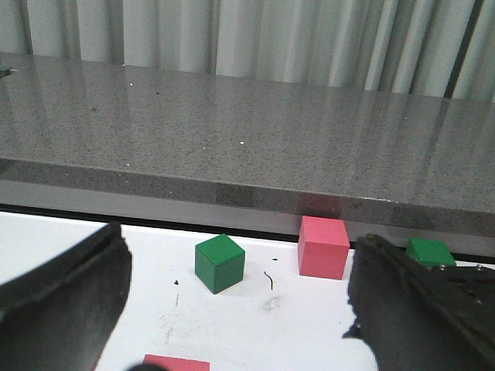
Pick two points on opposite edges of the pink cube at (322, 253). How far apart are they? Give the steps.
Actual span ≈ 8.4 cm
Opposite edges: (320, 277), (327, 218)
Apparent span = sqrt((327 - 320)^2 + (277 - 218)^2) = 59 px
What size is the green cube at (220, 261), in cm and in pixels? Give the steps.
Actual span ≈ 7.6 cm
Opposite edges: (195, 274), (244, 250)
Apparent span = sqrt((244 - 195)^2 + (274 - 250)^2) = 55 px
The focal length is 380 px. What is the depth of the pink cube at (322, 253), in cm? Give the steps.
Depth = focal length * actual span / apparent span = 380 * 8.4 / 59 = 54.1 cm
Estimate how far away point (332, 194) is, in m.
0.550
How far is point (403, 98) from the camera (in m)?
1.052
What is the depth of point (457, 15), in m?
0.993
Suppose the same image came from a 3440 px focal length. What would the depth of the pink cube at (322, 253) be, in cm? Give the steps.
Depth = focal length * actual span / apparent span = 3440 * 8.4 / 59 = 489.8 cm
